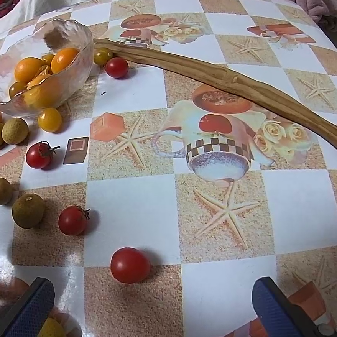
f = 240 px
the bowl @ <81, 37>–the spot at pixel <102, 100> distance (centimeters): 8.7
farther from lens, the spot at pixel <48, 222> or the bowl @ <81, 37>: bowl @ <81, 37>
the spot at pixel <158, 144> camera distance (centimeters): 18.4
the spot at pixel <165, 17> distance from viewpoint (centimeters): 27.8
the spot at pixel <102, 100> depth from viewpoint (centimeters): 21.0
